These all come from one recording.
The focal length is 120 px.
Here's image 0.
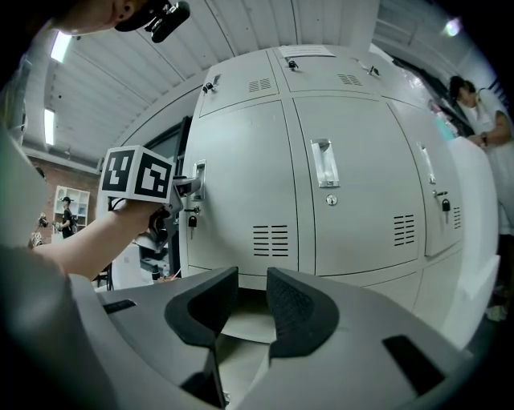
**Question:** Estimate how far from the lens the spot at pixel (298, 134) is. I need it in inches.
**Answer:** ~9.1 in

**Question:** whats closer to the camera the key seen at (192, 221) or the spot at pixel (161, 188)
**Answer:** the spot at pixel (161, 188)

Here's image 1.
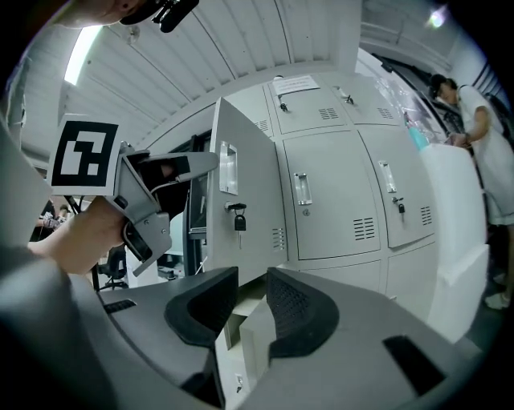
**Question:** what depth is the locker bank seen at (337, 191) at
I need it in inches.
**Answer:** ~12.9 in

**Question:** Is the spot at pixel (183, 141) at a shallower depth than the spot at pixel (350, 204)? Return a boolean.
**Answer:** false

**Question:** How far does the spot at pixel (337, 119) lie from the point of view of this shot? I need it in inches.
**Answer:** ~13.9 in

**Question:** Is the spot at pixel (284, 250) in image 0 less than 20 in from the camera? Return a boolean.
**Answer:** true

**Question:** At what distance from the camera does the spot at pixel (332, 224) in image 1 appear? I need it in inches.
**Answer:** ~12.6 in

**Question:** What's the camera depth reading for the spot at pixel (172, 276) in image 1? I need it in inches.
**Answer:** ~46.2 in

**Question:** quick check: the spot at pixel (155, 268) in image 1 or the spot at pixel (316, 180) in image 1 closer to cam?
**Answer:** the spot at pixel (316, 180) in image 1

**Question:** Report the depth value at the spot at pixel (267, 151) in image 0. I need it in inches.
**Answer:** ~9.7 in

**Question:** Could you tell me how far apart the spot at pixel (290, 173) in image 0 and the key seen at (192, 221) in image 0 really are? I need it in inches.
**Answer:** ~9.2 in

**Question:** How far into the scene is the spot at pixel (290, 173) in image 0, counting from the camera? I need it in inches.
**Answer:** ~9.0 in

